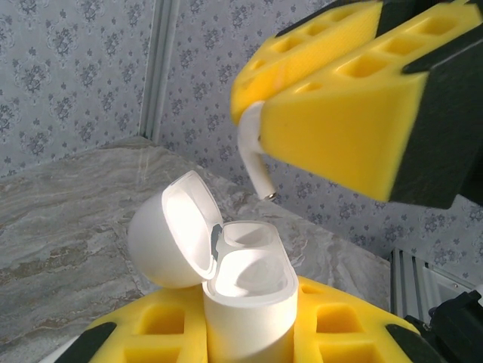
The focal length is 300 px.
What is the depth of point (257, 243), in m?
0.09
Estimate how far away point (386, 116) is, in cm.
6.7
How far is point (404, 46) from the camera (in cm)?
7.7
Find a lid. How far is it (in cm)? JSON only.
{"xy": [175, 228], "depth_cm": 5.8}
